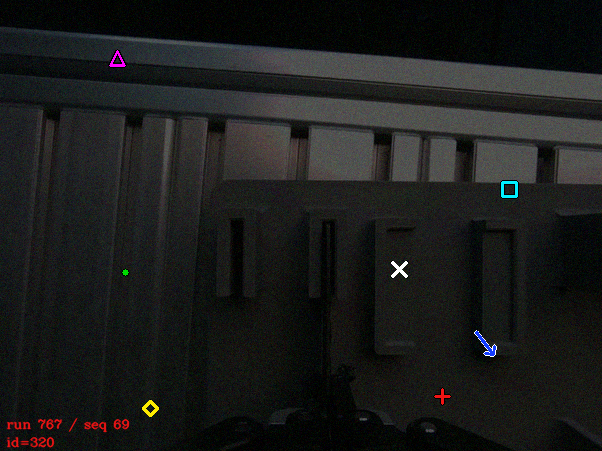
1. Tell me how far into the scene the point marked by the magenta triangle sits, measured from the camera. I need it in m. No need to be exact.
0.17
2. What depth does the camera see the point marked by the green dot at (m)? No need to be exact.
0.17
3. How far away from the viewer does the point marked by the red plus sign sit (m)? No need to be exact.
0.17
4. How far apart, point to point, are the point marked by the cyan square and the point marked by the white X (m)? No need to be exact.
0.06
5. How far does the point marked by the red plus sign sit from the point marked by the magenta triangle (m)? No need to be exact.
0.22
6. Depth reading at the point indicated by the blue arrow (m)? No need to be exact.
0.16
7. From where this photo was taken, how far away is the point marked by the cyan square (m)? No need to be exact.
0.17
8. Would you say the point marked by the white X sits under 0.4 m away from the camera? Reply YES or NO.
YES.
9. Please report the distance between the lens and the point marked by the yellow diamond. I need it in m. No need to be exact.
0.17
